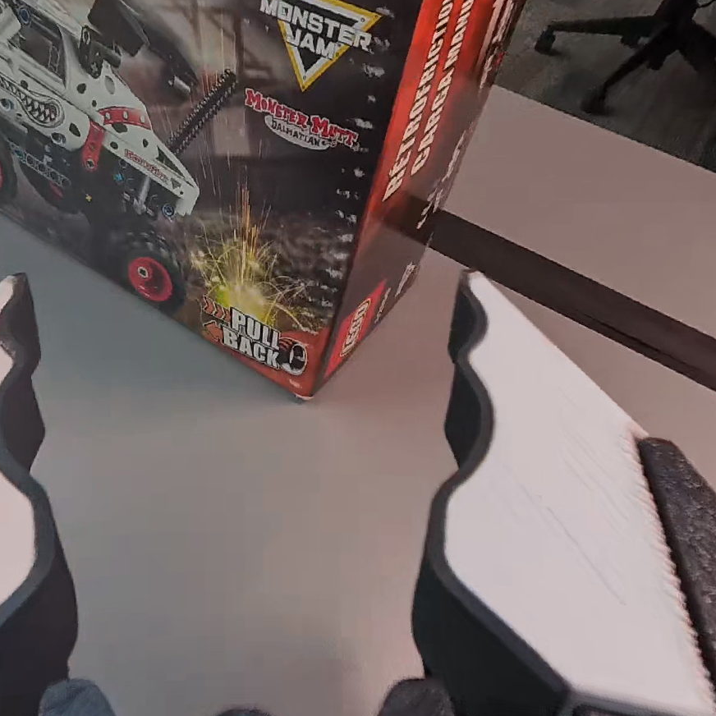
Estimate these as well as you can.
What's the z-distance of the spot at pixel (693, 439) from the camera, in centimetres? 26.4 centimetres
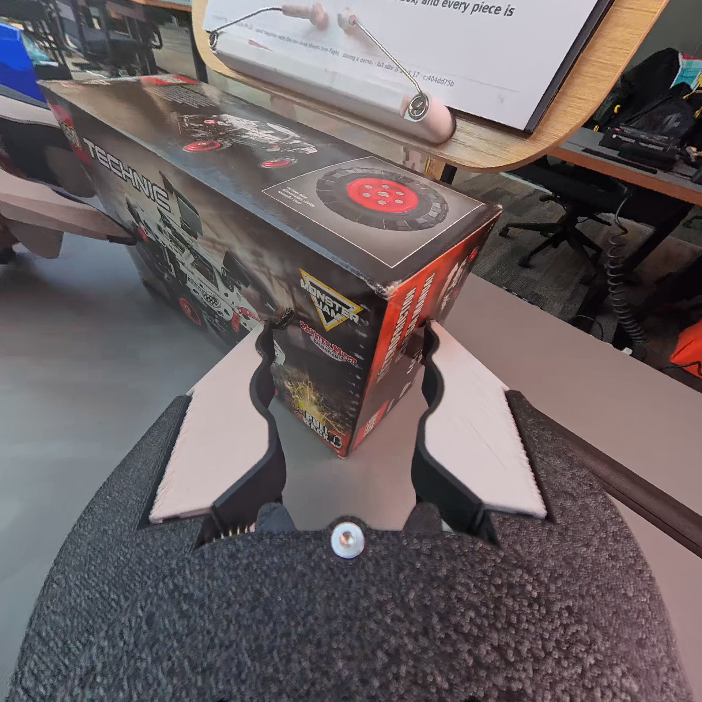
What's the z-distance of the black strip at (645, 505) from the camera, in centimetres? 20.0 centimetres
